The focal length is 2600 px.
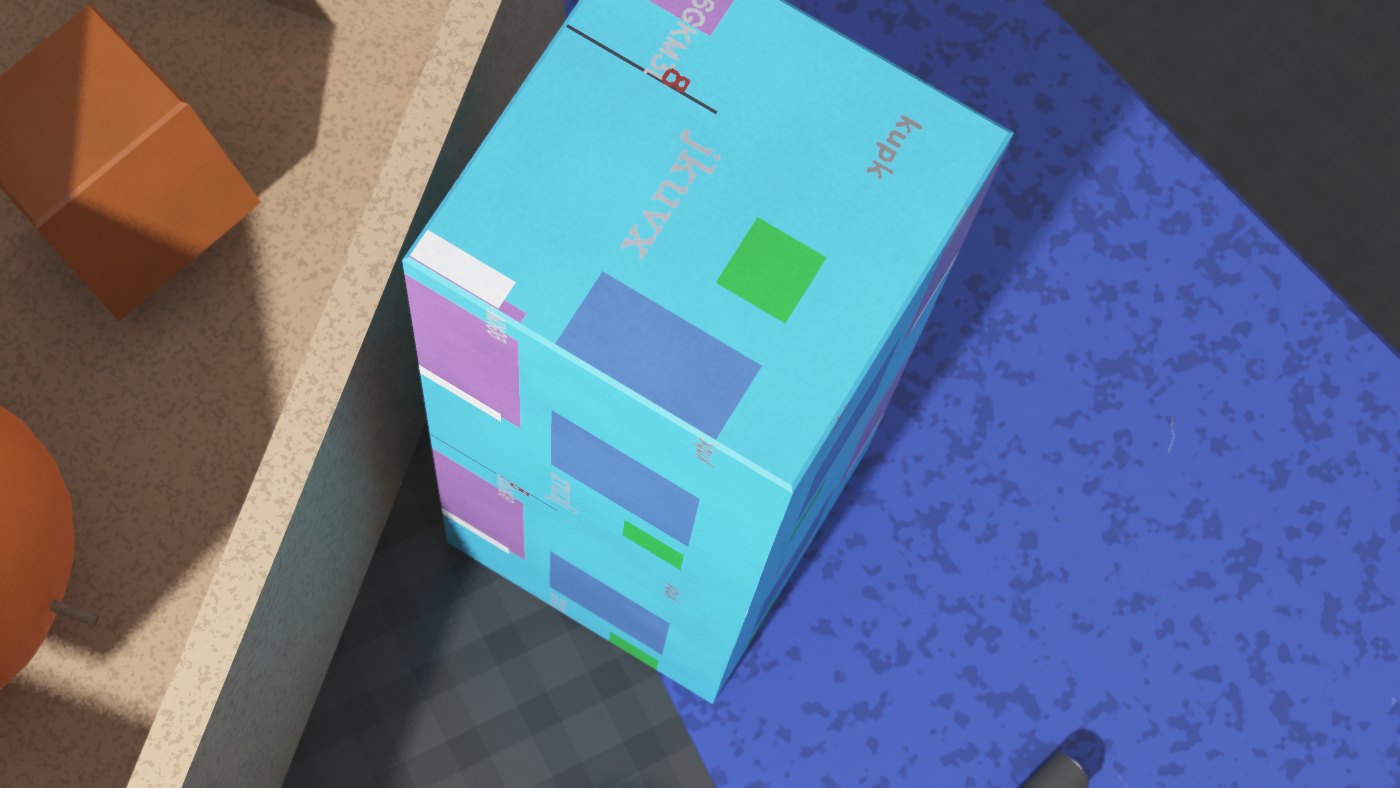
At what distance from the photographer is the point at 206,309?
615 millimetres

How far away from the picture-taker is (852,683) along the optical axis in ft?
1.975

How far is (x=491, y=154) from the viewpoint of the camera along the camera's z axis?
417 millimetres

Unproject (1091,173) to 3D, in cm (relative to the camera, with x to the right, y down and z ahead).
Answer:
(9.7, -5.4, 64.1)

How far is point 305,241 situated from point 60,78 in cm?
7.3

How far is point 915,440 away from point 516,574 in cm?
10.2

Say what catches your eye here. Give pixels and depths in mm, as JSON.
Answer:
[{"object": "box", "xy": [682, 310], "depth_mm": 412}]

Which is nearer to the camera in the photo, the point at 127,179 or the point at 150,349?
the point at 127,179

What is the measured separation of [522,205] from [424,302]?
2.6 centimetres

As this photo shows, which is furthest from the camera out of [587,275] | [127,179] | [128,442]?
[128,442]

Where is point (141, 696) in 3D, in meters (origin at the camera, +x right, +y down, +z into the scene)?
(-0.127, 0.069, 0.588)

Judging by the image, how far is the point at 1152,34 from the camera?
1.577m

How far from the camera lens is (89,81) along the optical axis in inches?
22.64

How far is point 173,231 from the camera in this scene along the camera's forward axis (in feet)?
1.928

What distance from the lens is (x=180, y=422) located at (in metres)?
0.607

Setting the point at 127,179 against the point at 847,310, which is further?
the point at 127,179

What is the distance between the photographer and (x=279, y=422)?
1.600 ft

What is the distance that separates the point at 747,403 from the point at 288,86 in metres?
0.259
